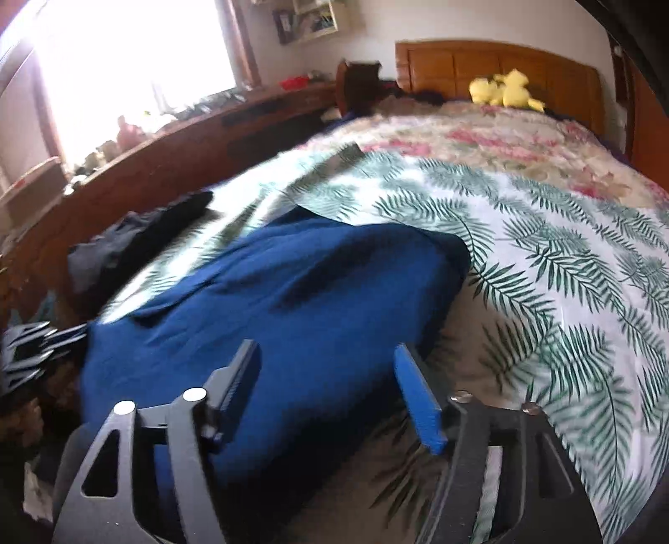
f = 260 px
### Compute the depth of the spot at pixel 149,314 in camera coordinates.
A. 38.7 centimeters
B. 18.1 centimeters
B

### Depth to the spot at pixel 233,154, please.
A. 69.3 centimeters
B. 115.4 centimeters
B

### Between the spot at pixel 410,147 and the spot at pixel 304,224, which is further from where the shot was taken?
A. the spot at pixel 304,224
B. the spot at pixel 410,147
B

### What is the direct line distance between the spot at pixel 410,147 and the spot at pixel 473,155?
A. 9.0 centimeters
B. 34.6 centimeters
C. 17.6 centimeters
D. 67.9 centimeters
C

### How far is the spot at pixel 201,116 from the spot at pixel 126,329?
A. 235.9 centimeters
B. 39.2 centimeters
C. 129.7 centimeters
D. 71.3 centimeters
C

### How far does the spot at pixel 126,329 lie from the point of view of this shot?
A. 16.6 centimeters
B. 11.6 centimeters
A

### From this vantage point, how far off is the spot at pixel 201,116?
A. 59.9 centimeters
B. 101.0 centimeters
B

